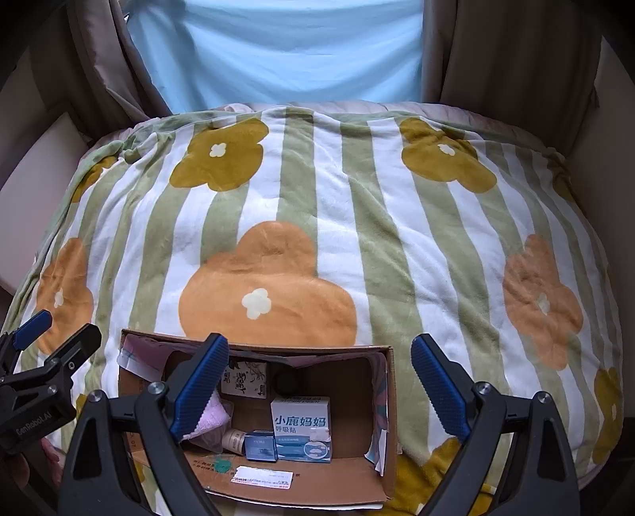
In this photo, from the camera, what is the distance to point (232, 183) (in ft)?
1.55

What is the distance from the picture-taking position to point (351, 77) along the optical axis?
28.04 inches

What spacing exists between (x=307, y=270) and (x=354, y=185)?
0.659 ft

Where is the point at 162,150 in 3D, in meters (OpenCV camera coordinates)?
(-0.457, -0.358, 0.543)

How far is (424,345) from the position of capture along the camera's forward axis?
100 mm

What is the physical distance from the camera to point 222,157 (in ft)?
1.65

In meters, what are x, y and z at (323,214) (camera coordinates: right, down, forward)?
(0.011, -0.103, 0.428)

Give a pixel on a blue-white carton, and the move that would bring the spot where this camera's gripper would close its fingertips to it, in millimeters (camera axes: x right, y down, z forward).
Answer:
(301, 428), offset (-19, 142, 108)

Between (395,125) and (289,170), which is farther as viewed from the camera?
(395,125)

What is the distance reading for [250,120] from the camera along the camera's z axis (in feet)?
1.79

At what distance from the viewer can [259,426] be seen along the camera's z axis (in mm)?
269

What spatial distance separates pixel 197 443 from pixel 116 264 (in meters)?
0.39

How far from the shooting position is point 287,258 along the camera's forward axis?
1.281 ft

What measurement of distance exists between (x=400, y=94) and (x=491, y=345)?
0.95 metres

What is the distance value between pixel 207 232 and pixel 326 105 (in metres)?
0.57

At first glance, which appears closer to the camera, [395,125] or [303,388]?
[303,388]

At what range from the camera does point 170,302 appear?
35.9cm

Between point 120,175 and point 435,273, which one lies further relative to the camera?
point 120,175
